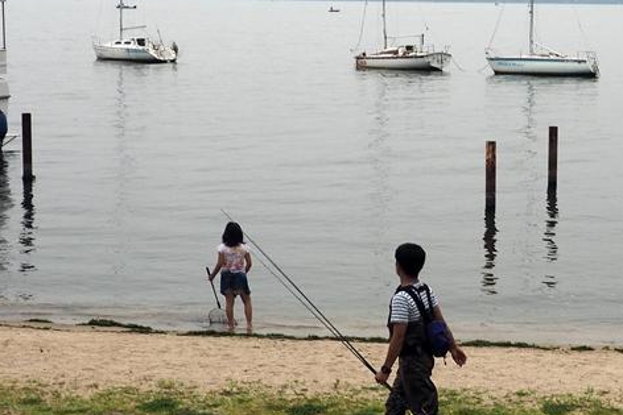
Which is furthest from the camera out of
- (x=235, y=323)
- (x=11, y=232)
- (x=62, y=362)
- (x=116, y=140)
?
(x=116, y=140)

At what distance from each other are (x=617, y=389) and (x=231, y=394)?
4.28m

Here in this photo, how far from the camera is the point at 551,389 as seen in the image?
13.6 m

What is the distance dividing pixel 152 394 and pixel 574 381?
16.0 feet

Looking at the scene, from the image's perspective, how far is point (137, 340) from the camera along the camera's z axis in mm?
17237

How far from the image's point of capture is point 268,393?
43.3 ft

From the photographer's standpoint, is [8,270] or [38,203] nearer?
[8,270]

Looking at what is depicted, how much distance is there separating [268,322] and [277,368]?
6.18m

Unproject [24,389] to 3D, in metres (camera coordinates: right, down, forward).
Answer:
(-3.07, 1.95, 13.21)

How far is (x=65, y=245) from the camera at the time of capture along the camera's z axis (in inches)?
1150

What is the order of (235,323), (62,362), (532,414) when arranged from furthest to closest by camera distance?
1. (235,323)
2. (62,362)
3. (532,414)

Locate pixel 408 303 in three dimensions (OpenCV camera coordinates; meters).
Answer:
(0.75, 0.74, 9.45)

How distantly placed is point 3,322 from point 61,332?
2.60 metres

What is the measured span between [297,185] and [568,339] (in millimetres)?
20030

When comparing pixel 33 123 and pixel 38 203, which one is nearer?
pixel 38 203

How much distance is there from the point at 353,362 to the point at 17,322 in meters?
7.27

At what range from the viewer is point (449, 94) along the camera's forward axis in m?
77.4

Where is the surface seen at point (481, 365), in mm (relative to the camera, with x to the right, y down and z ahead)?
(2111, 1971, 15259)

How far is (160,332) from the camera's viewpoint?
18.5 metres

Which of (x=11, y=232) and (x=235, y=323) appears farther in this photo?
(x=11, y=232)

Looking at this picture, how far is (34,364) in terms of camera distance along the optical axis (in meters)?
14.8

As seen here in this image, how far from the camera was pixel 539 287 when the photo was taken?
24615 millimetres

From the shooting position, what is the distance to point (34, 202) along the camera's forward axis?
35.7 m
